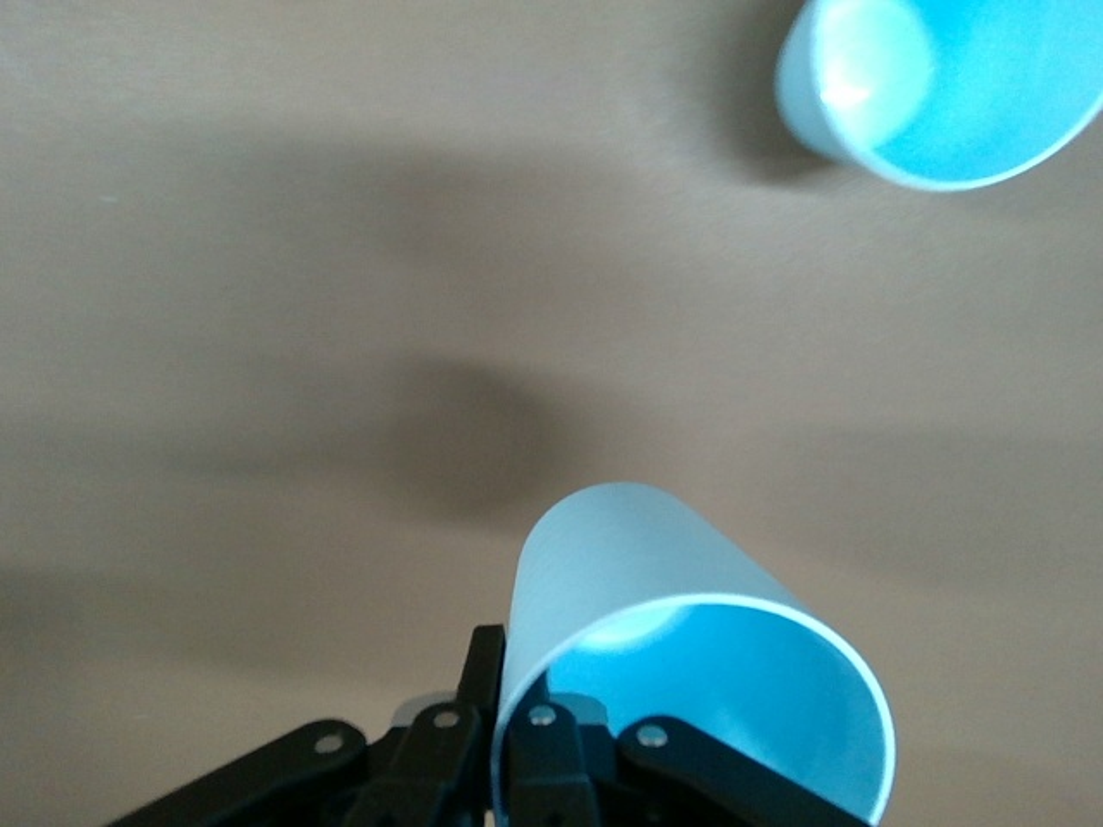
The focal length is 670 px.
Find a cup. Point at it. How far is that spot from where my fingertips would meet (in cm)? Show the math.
Where the fingertips would meet: pixel (511, 659), depth ~ 16.4 cm
Cup: pixel (771, 671), depth ~ 16.6 cm
Ahead = object depth - fingertip depth = 16.6 - 16.4 = 0.2 cm
Right of the fingertips ~ 6.5 cm
Down from the fingertips ~ 0.4 cm
Total distance = sqrt(ahead**2 + right**2 + down**2) = sqrt(0.2**2 + 6.5**2 + 0.4**2) = 6.5 cm
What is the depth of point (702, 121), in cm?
24.7
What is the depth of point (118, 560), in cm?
33.0
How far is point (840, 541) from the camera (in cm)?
30.4
